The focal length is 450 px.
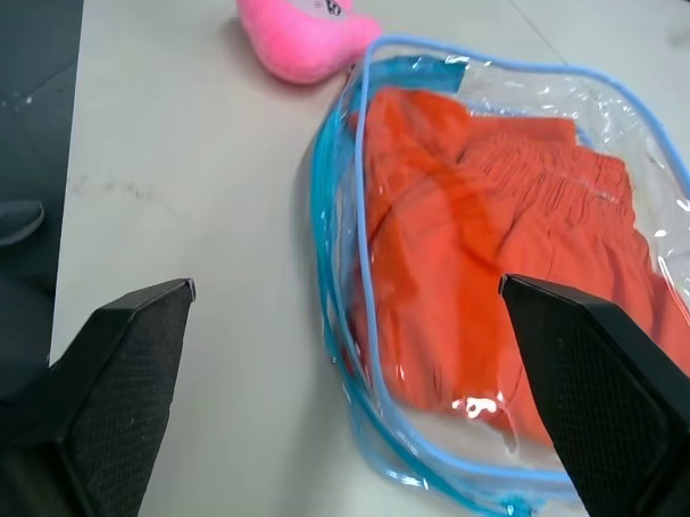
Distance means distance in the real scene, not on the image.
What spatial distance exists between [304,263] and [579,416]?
0.547 ft

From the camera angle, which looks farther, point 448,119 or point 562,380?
point 448,119

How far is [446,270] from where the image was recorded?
0.665 feet

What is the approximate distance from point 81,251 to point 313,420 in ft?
0.445

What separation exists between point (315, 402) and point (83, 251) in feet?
0.431

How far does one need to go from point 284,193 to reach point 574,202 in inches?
6.26

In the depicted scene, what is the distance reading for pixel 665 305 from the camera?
22.5 centimetres

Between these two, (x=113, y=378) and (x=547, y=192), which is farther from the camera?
(x=547, y=192)

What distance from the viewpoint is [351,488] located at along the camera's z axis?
0.576 ft

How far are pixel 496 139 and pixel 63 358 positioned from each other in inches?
10.12

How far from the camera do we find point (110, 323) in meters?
0.069

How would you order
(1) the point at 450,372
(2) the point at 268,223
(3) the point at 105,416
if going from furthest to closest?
1. (2) the point at 268,223
2. (1) the point at 450,372
3. (3) the point at 105,416

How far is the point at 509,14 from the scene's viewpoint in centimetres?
44.1

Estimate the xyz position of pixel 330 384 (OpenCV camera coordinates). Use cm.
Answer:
(-0.7, 5.5, 19.6)

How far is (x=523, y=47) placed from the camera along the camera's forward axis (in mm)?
402

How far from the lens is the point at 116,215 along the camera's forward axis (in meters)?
0.227

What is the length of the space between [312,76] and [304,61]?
1.2 centimetres

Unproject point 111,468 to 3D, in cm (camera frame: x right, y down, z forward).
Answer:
(-3.3, 3.0, 6.2)

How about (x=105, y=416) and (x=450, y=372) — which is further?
(x=450, y=372)

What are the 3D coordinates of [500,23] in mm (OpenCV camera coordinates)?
(148, -224, 425)

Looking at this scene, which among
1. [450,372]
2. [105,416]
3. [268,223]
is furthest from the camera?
[268,223]

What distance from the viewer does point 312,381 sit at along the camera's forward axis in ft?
0.641

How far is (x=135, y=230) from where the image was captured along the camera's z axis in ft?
0.737
